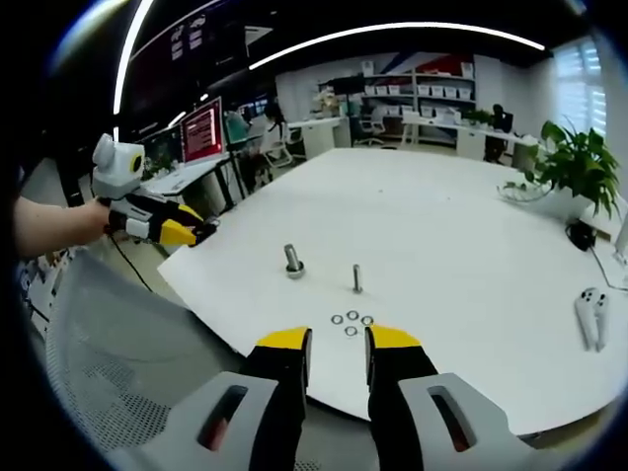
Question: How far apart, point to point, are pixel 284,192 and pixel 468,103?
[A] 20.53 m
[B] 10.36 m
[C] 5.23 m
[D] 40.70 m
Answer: [C]

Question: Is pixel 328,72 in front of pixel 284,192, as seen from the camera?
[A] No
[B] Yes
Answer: [A]

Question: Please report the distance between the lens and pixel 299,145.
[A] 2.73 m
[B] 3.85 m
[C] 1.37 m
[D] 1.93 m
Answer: [B]

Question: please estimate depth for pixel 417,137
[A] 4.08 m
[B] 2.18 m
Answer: [A]

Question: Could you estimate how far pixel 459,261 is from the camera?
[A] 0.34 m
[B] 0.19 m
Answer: [A]

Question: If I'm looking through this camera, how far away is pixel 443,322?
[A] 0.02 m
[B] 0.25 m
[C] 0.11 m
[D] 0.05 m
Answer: [B]

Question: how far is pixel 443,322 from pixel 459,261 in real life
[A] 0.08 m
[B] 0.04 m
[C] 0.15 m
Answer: [C]

